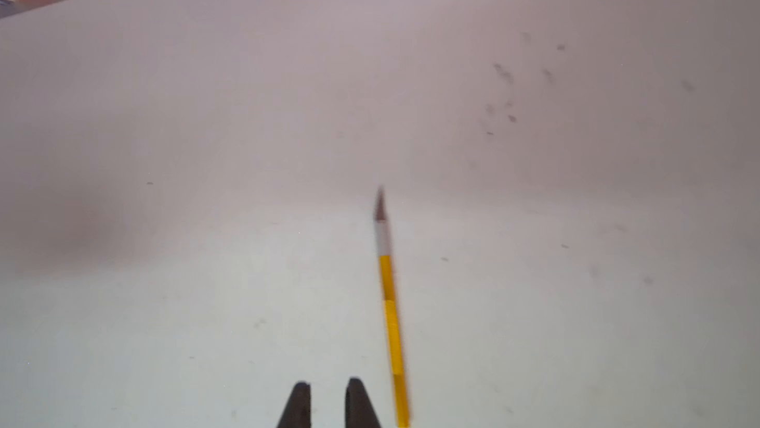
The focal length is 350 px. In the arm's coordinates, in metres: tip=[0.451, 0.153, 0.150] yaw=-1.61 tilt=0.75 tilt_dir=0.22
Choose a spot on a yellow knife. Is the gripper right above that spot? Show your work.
Yellow knife: at (392, 316)
Spot straight below the gripper: (381, 342)
Offset right in the image: about 0.007 m
Offset up in the image: about 0.015 m
Image right, in the arm's axes = (cos(yaw), sin(yaw)) = (cos(-1.61), sin(-1.61)) = (-0.039, -0.999)
Image up, in the arm's axes = (-sin(yaw), cos(yaw)) = (0.999, -0.039)
Move = offset right * image right + offset up * image up = 0.007 * (-0.039, -0.999) + 0.015 * (0.999, -0.039) = (0.015, -0.008) m
Target = tip + move = (0.451, 0.153) + (0.015, -0.008) = (0.466, 0.145) m
Distance to move = sqrt(0.015^2 + (-0.008)^2) = 0.017 m
Lined up (within 0.02 m)? 0.017 < 0.02, so yes
